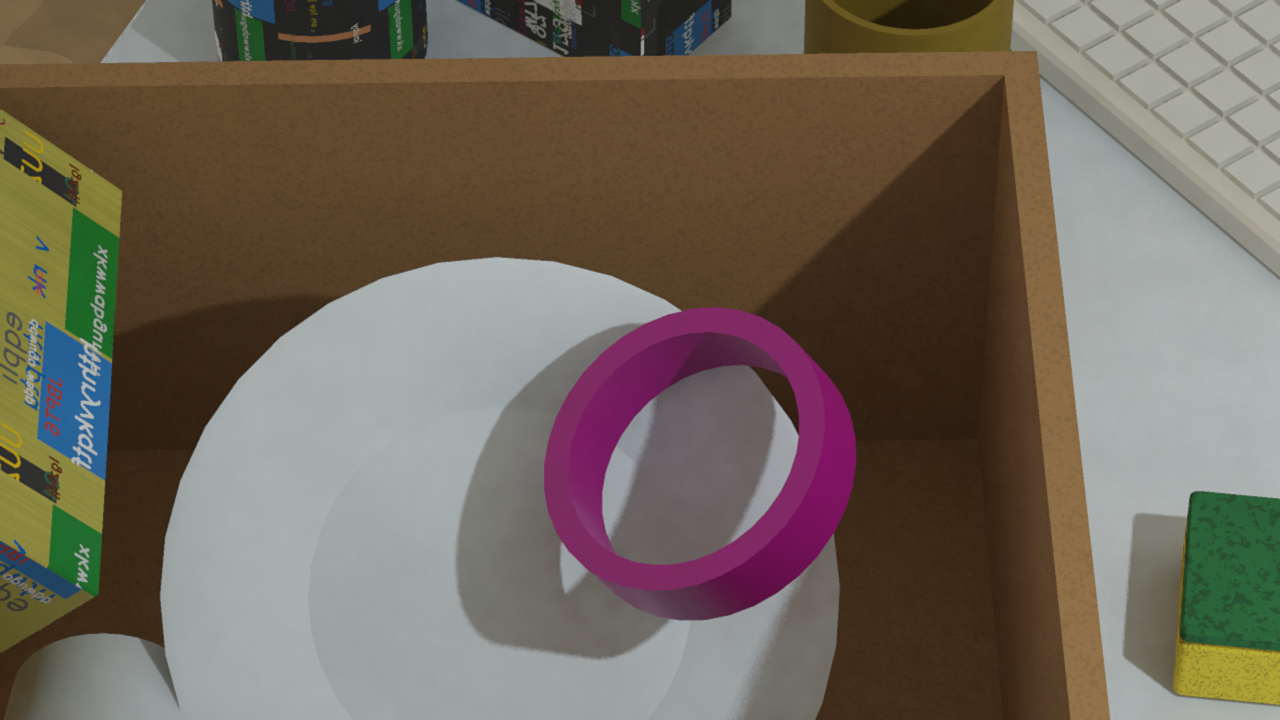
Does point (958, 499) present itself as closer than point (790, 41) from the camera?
Yes

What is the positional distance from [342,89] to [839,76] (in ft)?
0.51

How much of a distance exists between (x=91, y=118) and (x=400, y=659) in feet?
0.64

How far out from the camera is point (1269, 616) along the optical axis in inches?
56.47

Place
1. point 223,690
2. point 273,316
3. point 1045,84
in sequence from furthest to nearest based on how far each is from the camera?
point 1045,84, point 273,316, point 223,690

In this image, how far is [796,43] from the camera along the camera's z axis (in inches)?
65.78

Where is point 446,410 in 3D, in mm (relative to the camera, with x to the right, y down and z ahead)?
(-60, 16, 1401)

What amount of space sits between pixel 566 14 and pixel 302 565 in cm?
32.9

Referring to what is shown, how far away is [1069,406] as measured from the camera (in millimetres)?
1310

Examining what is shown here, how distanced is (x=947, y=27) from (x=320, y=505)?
283mm

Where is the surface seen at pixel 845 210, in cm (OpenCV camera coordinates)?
(6.6, -4.8, 145.0)

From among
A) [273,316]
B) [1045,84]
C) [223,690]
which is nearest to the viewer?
[223,690]

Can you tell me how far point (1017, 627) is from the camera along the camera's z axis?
1.39 meters

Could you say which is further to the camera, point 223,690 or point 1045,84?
point 1045,84

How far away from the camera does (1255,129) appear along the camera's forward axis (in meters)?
1.61

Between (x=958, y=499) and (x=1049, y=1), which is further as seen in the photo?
(x=1049, y=1)

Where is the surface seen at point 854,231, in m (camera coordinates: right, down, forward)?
(0.069, -0.041, 1.457)

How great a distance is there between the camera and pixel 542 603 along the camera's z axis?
139.4cm

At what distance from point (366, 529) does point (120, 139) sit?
148mm

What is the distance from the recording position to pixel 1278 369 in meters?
1.55

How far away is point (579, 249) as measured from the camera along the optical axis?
1.46 meters

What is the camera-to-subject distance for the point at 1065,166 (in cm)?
162.5

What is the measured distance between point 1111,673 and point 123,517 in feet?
1.08
